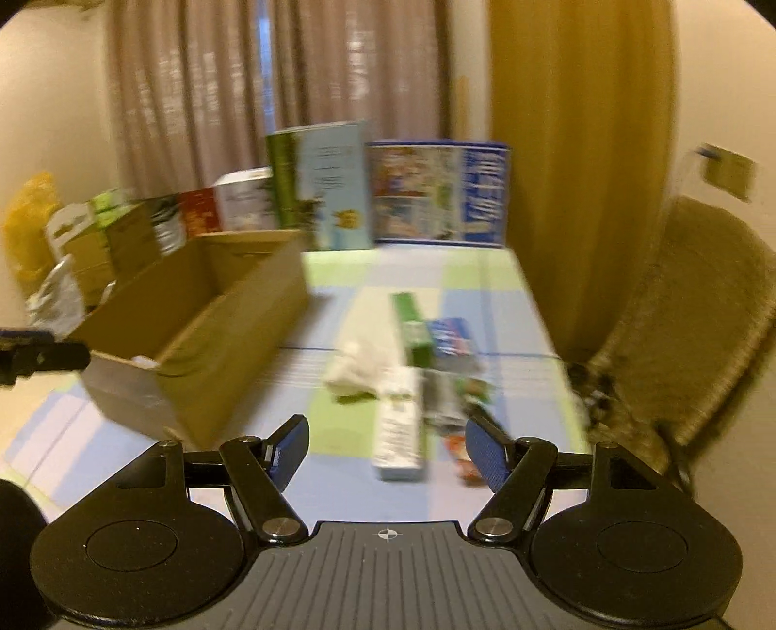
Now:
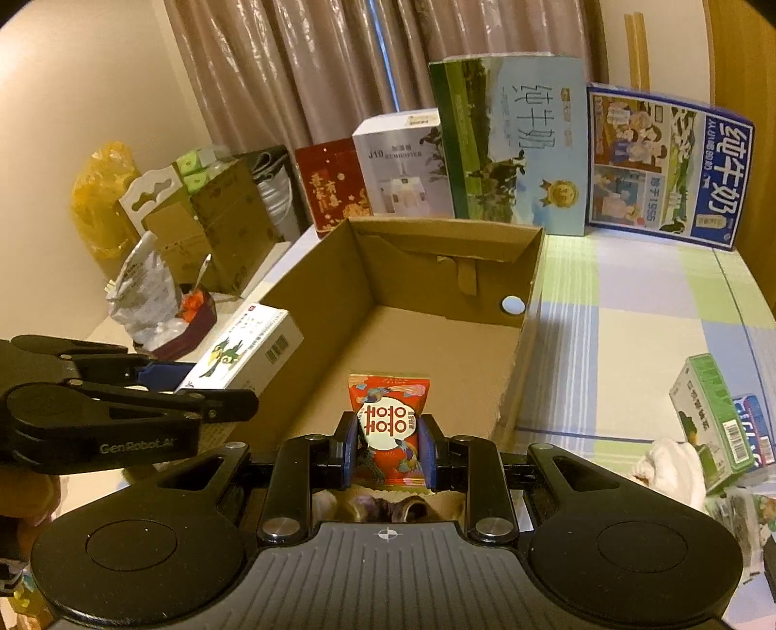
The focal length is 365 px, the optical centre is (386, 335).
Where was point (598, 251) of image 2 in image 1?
[376, 257]
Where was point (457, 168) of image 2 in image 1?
[278, 207]
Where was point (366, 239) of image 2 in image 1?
[209, 248]
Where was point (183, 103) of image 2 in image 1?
[102, 146]
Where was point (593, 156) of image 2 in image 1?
[372, 191]
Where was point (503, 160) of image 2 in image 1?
[307, 199]
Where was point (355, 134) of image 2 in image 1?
[216, 185]
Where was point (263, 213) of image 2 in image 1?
[158, 251]
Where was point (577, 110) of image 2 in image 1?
[357, 160]
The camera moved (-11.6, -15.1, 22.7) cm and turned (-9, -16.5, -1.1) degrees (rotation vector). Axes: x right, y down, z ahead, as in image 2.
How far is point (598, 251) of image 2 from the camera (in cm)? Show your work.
Match in image 1: (376, 257)
Lens distortion: too large to triangulate
Depth by eye ≈ 45.1 cm
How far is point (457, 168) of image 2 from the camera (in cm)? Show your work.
Match in image 1: (278, 207)
Lens distortion: too large to triangulate
Depth by eye ≈ 47.3 cm
